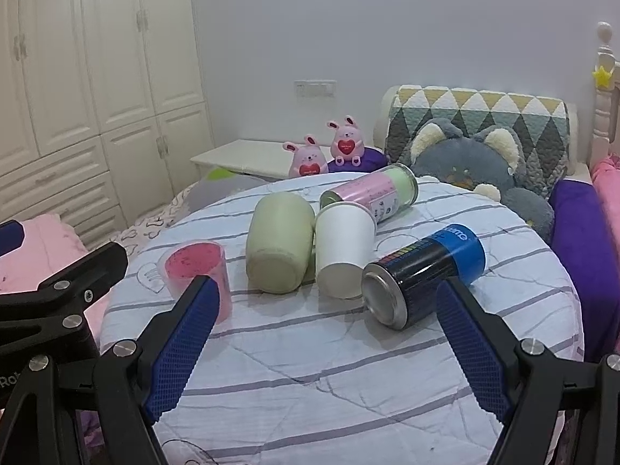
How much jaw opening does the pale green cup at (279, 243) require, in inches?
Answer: 2.8 inches wide.
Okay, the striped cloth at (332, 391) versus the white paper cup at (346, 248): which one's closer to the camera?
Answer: That's the striped cloth.
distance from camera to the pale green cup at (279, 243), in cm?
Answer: It's about 33.3 centimetres away.
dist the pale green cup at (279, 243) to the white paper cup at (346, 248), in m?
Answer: roughly 0.067 metres
